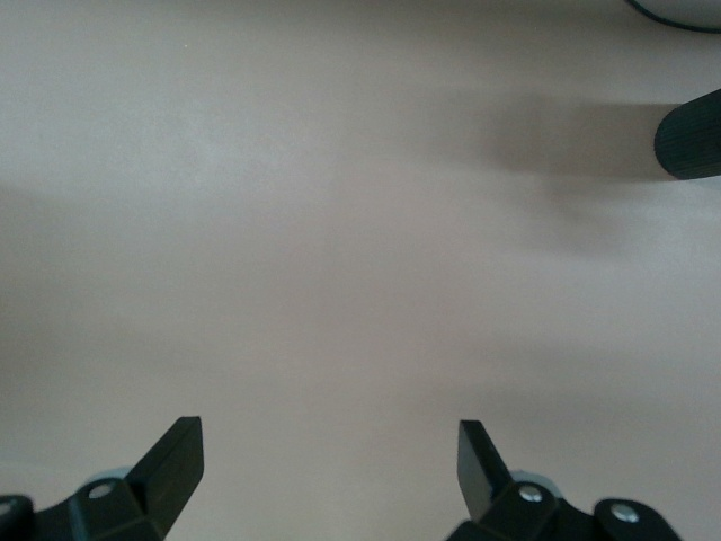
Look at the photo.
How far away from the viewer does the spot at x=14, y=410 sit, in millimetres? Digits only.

621

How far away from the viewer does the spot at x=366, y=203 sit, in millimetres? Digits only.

572

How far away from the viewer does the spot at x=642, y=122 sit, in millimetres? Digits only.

548

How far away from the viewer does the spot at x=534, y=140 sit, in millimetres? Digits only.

556

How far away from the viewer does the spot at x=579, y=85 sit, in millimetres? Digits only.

546

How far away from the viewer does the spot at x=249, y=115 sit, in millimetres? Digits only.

565

